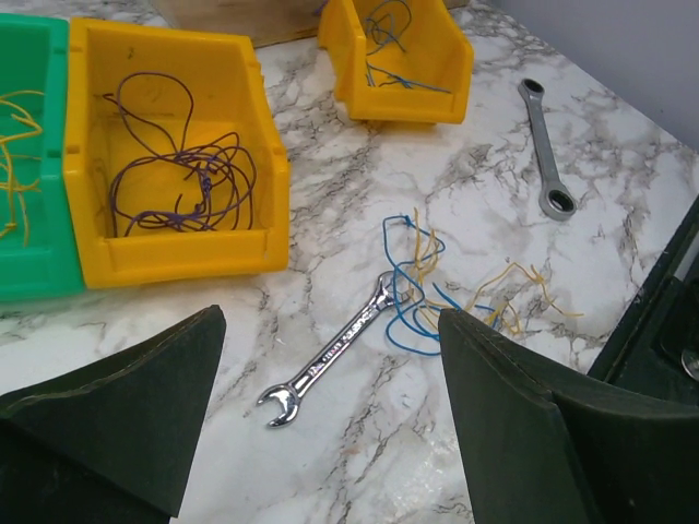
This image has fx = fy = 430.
* **closest between the point at column 173, row 403 and the point at column 117, row 128:** The point at column 173, row 403.
* **measured depth of the point at column 404, row 454:** 27.0 cm.
* **the point at column 209, row 188 z distance from camera:** 30.0 cm.
* **3D dist the point at column 117, row 128 to the point at column 293, row 188:** 14.4 cm.
* **the point at column 256, row 431 distance from lens:** 25.4 cm.
* **dist the point at column 256, row 431 to the point at column 209, row 188:** 16.6 cm.
* **the point at column 293, row 188 depth (from camera):** 36.1 cm.
